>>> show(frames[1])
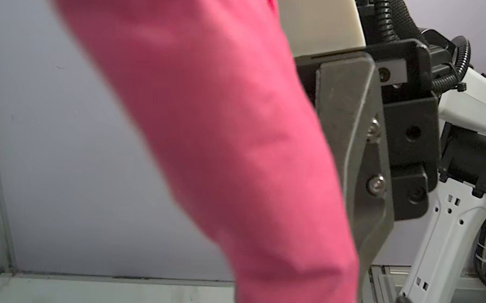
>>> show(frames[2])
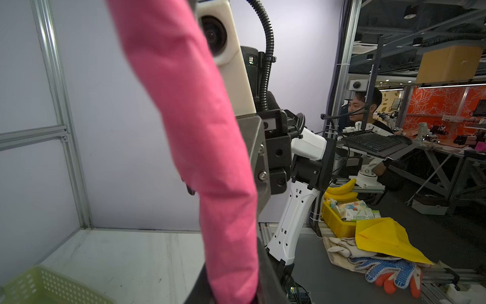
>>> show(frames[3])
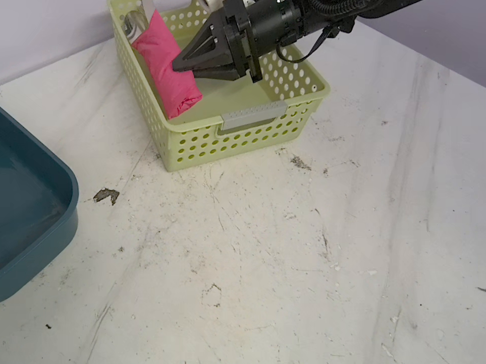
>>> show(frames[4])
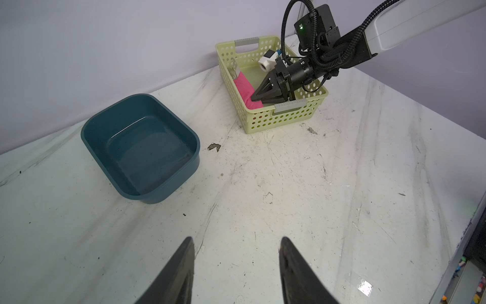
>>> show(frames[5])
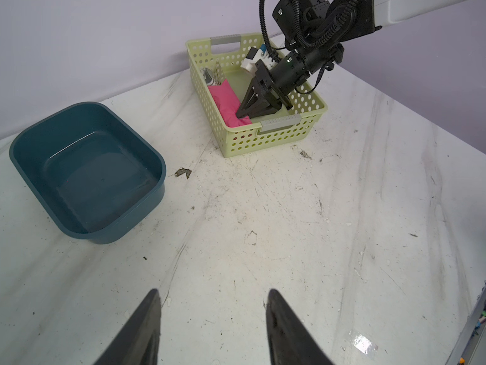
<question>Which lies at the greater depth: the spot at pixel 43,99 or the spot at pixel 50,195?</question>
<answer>the spot at pixel 43,99</answer>
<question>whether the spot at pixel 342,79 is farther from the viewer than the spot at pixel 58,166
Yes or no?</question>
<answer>yes</answer>
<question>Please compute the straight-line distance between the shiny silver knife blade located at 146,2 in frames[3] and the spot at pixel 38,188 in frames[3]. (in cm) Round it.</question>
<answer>30 centimeters</answer>
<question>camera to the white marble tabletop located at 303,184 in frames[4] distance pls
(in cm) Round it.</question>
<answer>37 centimeters</answer>
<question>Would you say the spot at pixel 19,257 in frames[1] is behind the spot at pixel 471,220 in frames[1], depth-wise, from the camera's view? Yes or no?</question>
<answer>yes</answer>
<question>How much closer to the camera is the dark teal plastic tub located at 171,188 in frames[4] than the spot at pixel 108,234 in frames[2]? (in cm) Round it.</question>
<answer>36 centimeters</answer>
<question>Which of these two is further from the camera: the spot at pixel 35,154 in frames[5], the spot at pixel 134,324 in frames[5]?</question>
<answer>the spot at pixel 35,154 in frames[5]</answer>
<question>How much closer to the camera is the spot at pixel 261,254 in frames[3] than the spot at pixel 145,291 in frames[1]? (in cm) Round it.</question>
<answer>38 centimeters</answer>
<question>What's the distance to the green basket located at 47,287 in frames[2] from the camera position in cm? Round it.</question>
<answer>46 centimeters</answer>
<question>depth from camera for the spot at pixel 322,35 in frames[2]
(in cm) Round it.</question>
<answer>60 centimeters</answer>
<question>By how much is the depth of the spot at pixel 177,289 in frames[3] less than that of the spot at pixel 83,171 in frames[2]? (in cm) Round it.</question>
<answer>35 centimeters</answer>
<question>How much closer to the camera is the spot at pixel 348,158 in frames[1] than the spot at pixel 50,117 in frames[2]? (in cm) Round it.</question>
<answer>49 centimeters</answer>
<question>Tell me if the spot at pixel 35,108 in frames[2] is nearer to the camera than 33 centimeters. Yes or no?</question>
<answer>no</answer>
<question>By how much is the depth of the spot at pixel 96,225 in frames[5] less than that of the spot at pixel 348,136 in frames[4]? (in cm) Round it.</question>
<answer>13 centimeters</answer>
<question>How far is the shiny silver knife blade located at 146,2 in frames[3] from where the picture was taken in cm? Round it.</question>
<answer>48 centimeters</answer>
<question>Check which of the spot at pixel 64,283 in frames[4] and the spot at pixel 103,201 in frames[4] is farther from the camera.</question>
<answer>the spot at pixel 103,201 in frames[4]</answer>
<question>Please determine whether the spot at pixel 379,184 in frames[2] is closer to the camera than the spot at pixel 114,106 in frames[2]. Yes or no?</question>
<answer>no</answer>
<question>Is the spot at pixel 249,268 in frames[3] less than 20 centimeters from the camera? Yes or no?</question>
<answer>no</answer>
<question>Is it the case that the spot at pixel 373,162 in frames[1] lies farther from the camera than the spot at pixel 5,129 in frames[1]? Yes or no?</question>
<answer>no</answer>
